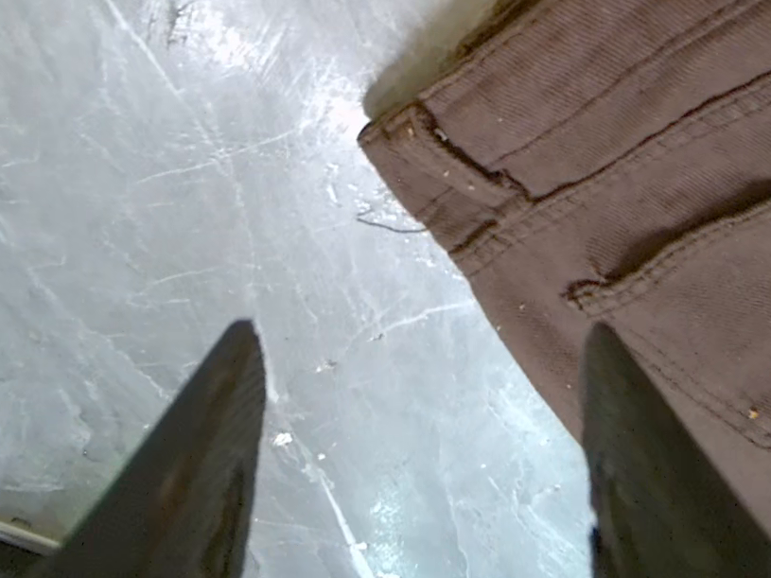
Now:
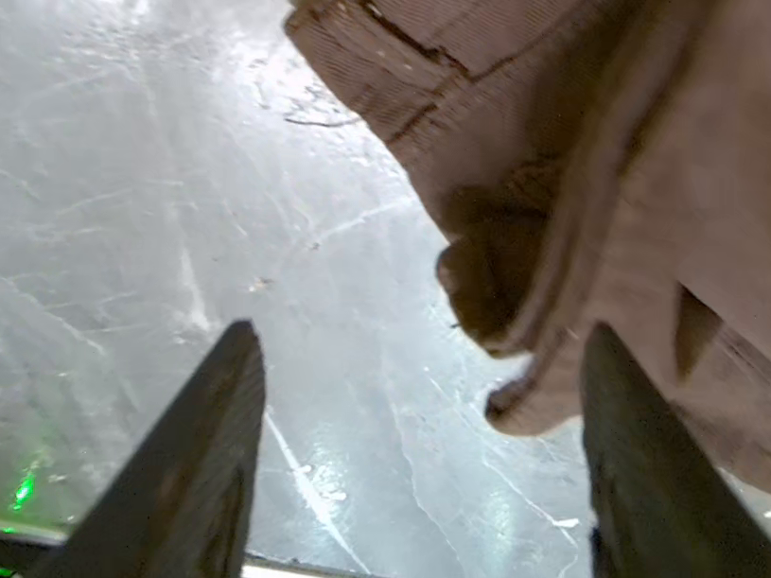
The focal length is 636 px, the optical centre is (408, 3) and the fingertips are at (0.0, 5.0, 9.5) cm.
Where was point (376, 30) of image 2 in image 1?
[442, 153]
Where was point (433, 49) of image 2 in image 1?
[496, 172]
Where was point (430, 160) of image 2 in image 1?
[491, 273]
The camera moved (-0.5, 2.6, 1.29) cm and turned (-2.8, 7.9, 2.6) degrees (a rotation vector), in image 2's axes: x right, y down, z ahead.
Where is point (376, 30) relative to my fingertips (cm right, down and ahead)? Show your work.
Same point in image 1: (442, 153)
Lens distortion: small, but non-square pixels can throw off triangulation
Estimated depth ≈ 18.8 cm
Right of the camera = (x - centre x) · depth / focal length = (376 - 408) · 18.8 / 636 = -0.9 cm
Down from the camera = (y - centre y) · depth / focal length = (30 - 3) · 18.8 / 636 = 0.8 cm
From the fingertips = (right, down, depth) - fingertips = (-0.9, 0.8, 18.8) - (0.0, 5.0, 9.5) = (-0.9, -4.2, 9.3) cm
Between the fingers? no
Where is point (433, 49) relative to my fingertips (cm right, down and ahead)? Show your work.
Same point in image 1: (496, 172)
Lens distortion: small, but non-square pixels can throw off triangulation
Estimated depth ≈ 19.3 cm
Right of the camera = (x - centre x) · depth / focal length = (433 - 408) · 19.3 / 636 = 0.8 cm
Down from the camera = (y - centre y) · depth / focal length = (49 - 3) · 19.3 / 636 = 1.4 cm
From the fingertips = (right, down, depth) - fingertips = (0.8, 1.4, 19.3) - (0.0, 5.0, 9.5) = (0.8, -3.6, 9.8) cm
Between the fingers? no
